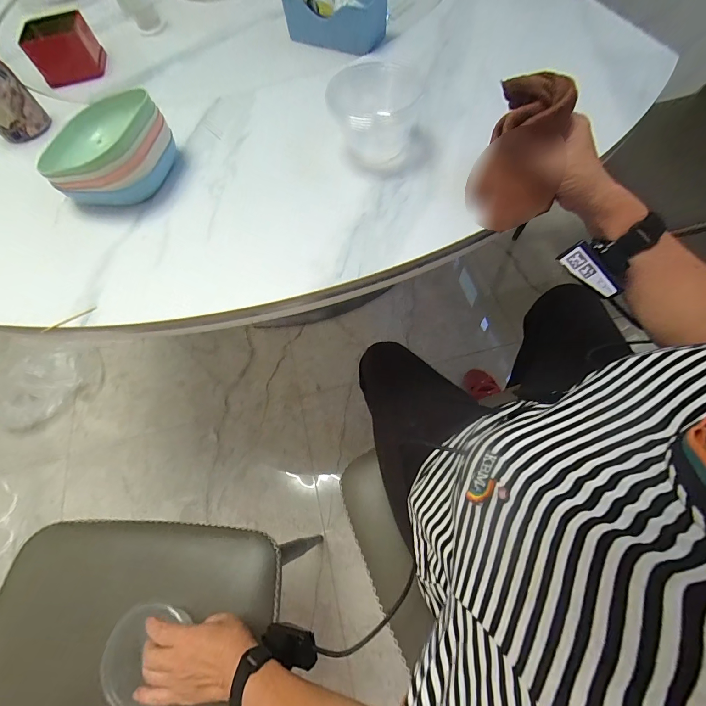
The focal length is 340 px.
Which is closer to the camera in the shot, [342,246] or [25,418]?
[342,246]

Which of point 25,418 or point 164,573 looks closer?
point 164,573

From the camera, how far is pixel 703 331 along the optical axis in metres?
0.34

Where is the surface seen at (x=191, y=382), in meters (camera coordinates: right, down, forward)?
(-0.502, 0.092, 1.061)

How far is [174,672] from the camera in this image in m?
0.37

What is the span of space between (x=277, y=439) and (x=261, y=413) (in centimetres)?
13.6

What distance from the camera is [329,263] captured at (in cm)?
37.7

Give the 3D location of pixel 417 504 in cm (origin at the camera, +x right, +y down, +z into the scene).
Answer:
(7.6, 17.7, 40.0)

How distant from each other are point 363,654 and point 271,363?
765mm

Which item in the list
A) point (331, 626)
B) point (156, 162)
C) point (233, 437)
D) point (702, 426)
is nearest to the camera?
point (702, 426)

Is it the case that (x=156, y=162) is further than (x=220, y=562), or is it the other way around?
(x=220, y=562)

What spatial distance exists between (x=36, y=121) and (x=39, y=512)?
1.00 meters

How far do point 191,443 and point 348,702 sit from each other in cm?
86.4

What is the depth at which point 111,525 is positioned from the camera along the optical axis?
0.55 meters

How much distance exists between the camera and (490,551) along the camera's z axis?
0.713 feet

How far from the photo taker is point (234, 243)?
39.2 centimetres

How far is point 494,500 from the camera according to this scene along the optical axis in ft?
0.77

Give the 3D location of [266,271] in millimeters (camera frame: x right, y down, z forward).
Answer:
(-96, -92, 382)

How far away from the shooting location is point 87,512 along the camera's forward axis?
94.5cm

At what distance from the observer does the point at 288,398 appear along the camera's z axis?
1059 millimetres

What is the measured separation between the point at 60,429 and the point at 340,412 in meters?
0.87

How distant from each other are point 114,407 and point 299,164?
0.99 m

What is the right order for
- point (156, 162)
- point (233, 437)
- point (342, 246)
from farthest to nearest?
point (233, 437) → point (156, 162) → point (342, 246)
